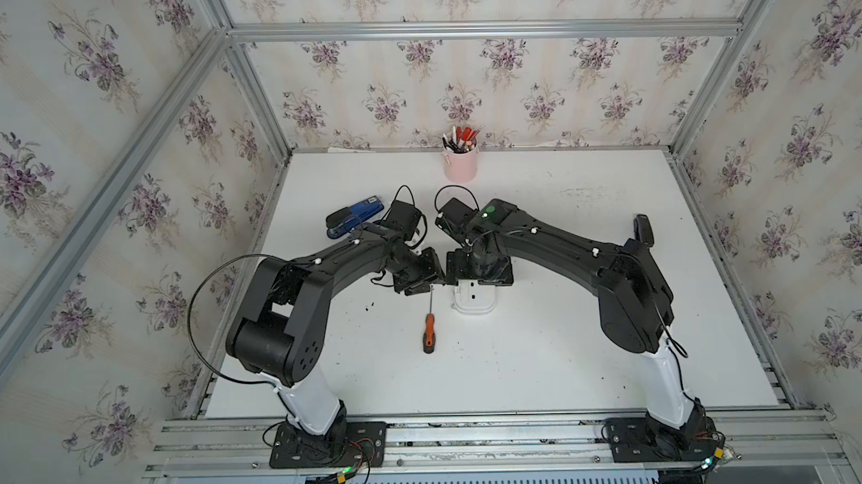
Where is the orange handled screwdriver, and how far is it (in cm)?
(429, 338), 85.3 cm
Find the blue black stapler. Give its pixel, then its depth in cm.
(340, 218), 101.8 cm
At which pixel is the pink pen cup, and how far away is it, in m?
(462, 168), 1.148 m
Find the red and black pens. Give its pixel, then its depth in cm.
(462, 141), 111.1 cm
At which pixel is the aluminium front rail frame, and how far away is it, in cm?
(771, 444), 76.1 cm
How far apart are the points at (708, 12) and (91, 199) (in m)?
1.247
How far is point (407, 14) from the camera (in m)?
0.969
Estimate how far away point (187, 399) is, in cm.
83.2
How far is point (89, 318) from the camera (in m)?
0.635
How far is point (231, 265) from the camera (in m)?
1.001
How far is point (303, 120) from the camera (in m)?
1.187
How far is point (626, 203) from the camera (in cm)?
112.8
